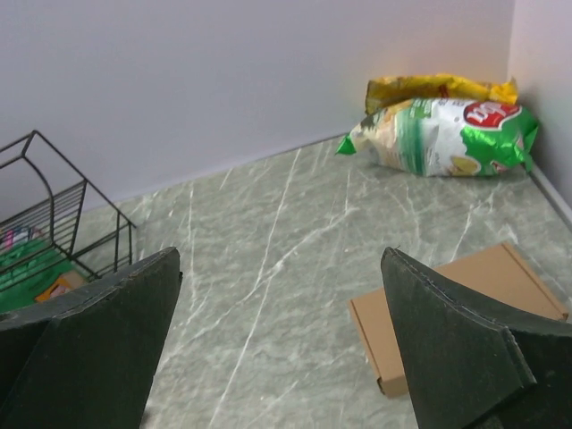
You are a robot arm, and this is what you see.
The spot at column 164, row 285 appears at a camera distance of 130 mm.
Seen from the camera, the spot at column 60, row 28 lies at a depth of 539 mm.
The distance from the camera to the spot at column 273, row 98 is 638 mm.
